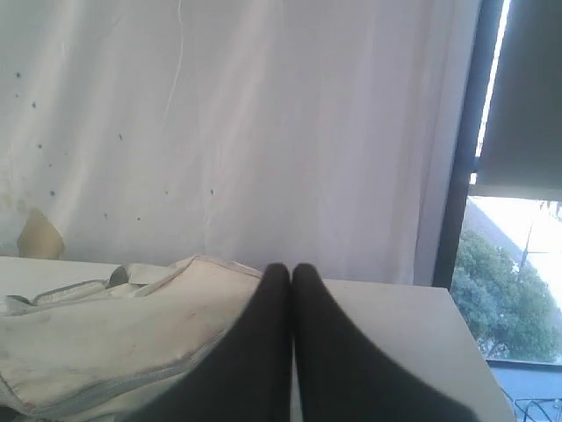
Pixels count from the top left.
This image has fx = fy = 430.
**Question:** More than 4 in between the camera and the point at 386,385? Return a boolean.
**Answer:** false

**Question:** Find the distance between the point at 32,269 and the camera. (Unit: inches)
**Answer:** around 35.1 in

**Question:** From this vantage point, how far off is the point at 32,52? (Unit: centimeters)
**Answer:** around 87.3 cm

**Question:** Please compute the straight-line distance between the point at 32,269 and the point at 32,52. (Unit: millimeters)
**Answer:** around 437 mm

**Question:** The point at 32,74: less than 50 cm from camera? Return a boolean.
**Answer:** false

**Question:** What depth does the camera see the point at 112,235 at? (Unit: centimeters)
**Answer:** around 100.1 cm

